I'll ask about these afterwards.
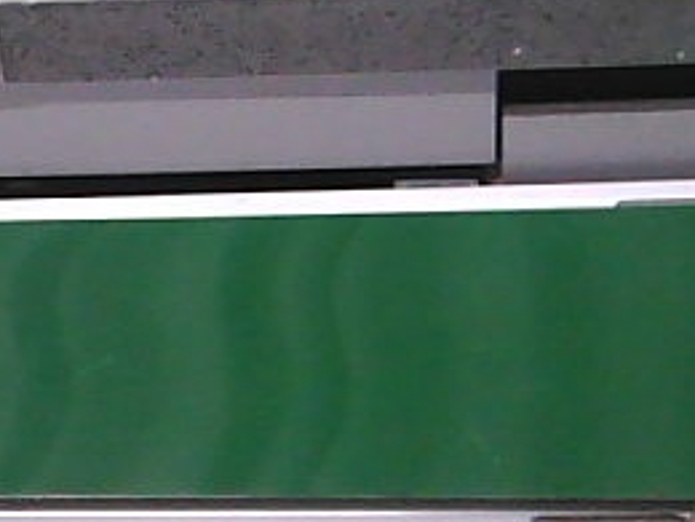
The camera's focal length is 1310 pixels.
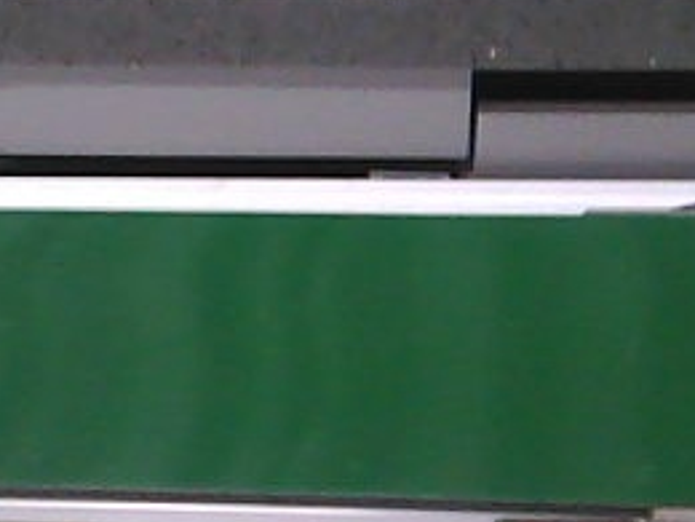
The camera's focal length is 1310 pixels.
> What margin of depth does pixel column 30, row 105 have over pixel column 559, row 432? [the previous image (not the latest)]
28.8 centimeters
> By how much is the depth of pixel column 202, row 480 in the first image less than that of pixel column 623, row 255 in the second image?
10.6 centimeters
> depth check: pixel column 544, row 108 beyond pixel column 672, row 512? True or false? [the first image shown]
True
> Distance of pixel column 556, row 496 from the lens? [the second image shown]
30.6 centimeters
